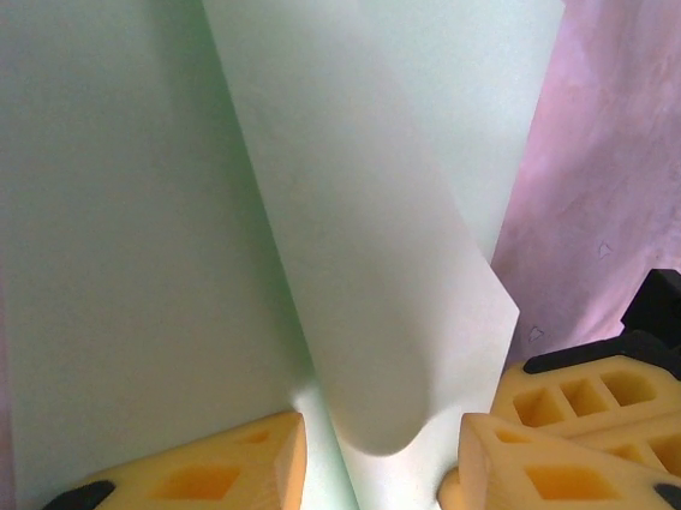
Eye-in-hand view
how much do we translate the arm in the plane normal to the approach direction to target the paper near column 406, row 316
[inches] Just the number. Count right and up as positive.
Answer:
0, 1
